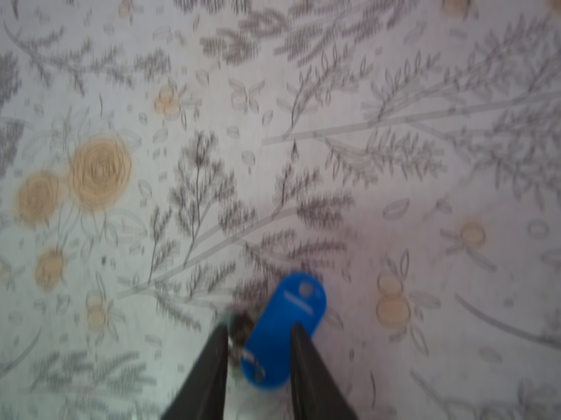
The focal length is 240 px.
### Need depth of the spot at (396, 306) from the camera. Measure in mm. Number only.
101

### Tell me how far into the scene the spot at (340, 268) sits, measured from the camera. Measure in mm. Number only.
105

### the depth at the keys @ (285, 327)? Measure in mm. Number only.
97

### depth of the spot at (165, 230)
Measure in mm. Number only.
113

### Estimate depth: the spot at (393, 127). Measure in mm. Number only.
109

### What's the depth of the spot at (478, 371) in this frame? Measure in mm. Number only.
97

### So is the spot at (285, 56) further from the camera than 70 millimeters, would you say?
Yes

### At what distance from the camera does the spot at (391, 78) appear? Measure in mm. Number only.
112

